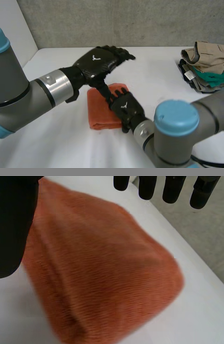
Operator: How much distance separates the camera from point column 222, row 184?
[A] 27.3 cm
[B] 17.7 cm
[C] 65.0 cm
[D] 42.1 cm
Robot: C
Operator: How far is point column 210, row 324 from where the picture was taken?
[A] 32.3 cm
[B] 70.4 cm
Robot: A
Operator: Looking at this photo, what's the depth of point column 203, row 263?
[A] 64.7 cm
[B] 109.1 cm
[C] 183.8 cm
[D] 309.9 cm
Robot: A
Operator: Tell me how far into the scene point column 211, row 269 sits, measured from the camera.
[A] 14.5 cm
[B] 30.9 cm
[C] 141.1 cm
[D] 66.0 cm
Robot: D
Operator: Quick one: depth of point column 201, row 303?
[A] 71.0 cm
[B] 272.6 cm
[C] 36.2 cm
[D] 139.1 cm
Robot: C
Operator: How far does the camera sit from point column 215, row 232?
[A] 40.1 cm
[B] 65.9 cm
Robot: B
Operator: what is distance of point column 177, row 336 to the camera
[A] 14.1 cm
[B] 23.8 cm
Robot: B
